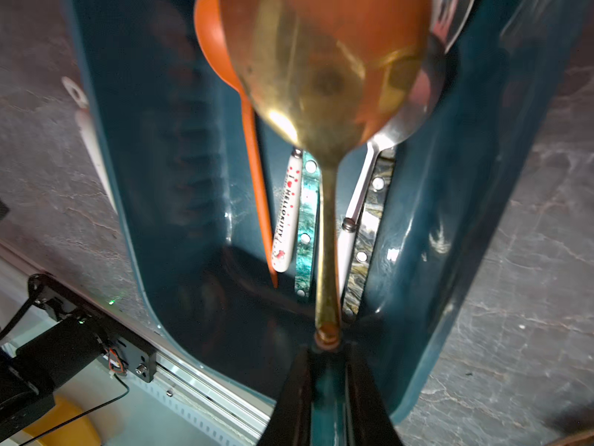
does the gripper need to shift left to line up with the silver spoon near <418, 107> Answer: no
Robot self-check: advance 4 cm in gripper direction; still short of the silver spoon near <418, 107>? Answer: yes
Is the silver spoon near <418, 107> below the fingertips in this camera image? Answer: no
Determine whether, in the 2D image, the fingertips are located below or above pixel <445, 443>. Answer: above
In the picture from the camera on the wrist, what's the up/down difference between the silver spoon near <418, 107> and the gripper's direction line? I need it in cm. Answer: up: 7.9
